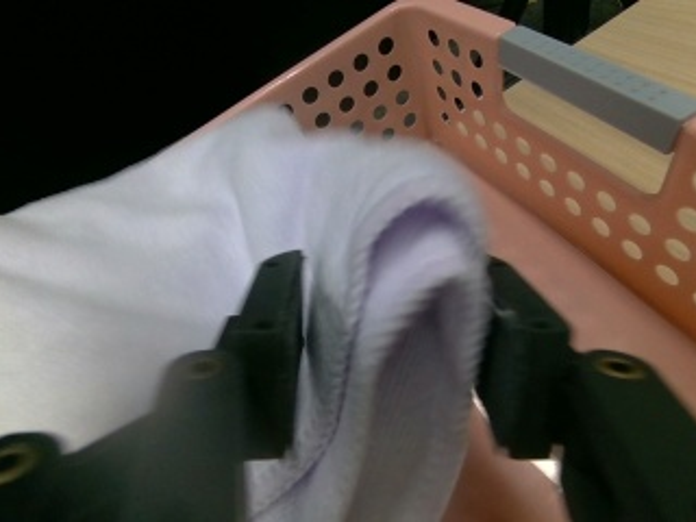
Q1. How far away from the viewer does the pink perforated basket at <640, 251> sit in cm?
A1. ~18.1 centimeters.

Q2. please estimate depth for the folded lavender towel at <205, 294>
In cm, please.
A2. ~15.7 centimeters.

Q3. Find the depth of the point at <460, 153>. In cm, please.
A3. ~26.3 centimeters.

Q4. For my depth test, please say which of the point at <164, 244> and the point at <673, 407> is the farther object.
A4. The point at <164, 244>.

